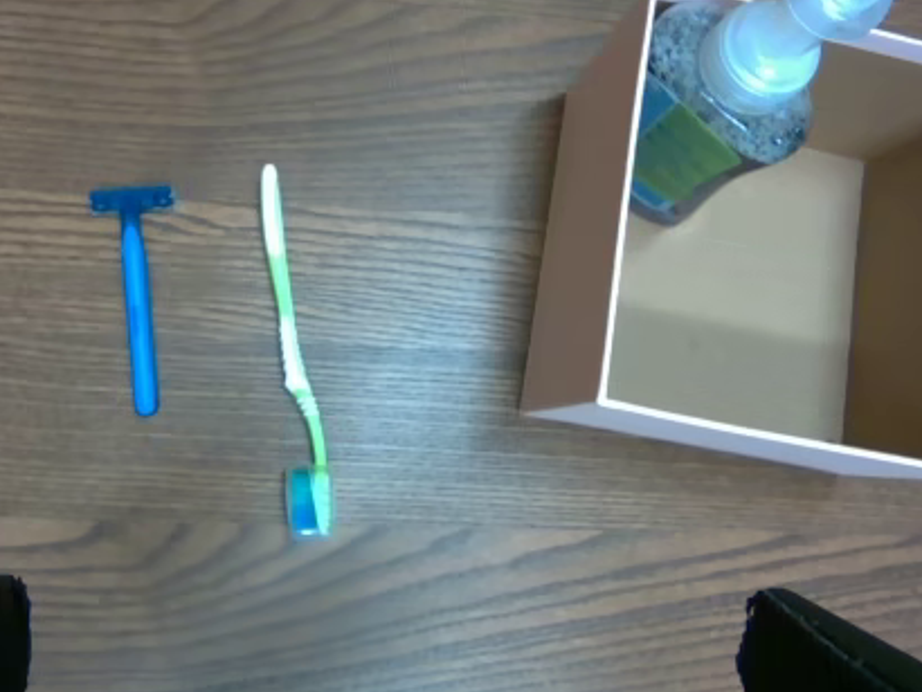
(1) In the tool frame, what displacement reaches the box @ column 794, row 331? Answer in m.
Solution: right: 0.228; down: 0.095; forward: 0.302
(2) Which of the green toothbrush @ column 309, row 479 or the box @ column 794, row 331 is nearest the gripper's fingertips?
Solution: green toothbrush
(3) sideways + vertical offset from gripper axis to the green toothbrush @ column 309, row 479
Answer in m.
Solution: left: 0.038; down: 0.138
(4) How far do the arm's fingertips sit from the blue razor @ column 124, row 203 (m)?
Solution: 0.319
